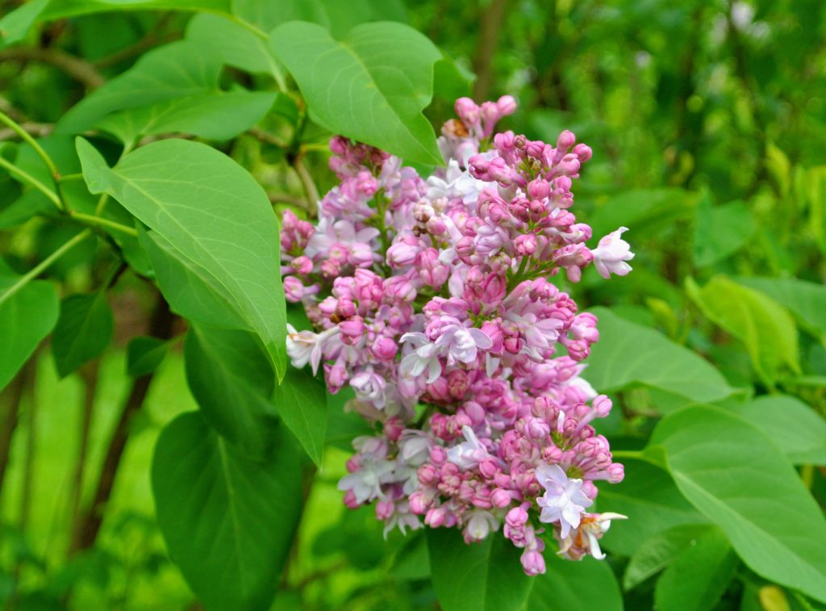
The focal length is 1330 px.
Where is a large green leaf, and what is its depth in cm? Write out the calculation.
Location: (206, 226)
Edge pixels: (81, 138), (285, 368)
Apparent span = √((285 - 81)² + (368 - 138)²) = 307 px
Real span ≈ 10.1 cm
Distance from the camera = focal length · real span / apparent span = 1330 · 10.1 / 307 = 43.8 cm
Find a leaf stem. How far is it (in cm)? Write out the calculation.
Location: (104, 223)
Edge pixels: (70, 212), (137, 232)
Apparent span = √((137 - 70)² + (232 - 212)²) = 70 px
Real span ≈ 2.7 cm
Distance from the camera = focal length · real span / apparent span = 1330 · 2.7 / 70 = 51.3 cm
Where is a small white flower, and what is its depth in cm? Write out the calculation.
Location: (561, 498)
Edge pixels: (548, 465), (573, 528)
Apparent span = √((573 - 548)² + (528 - 465)²) = 68 px
Real span ≈ 2.2 cm
Distance from the camera = focal length · real span / apparent span = 1330 · 2.2 / 68 = 43.0 cm
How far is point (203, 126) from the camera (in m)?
0.53
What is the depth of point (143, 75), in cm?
58.2
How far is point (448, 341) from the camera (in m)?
0.44
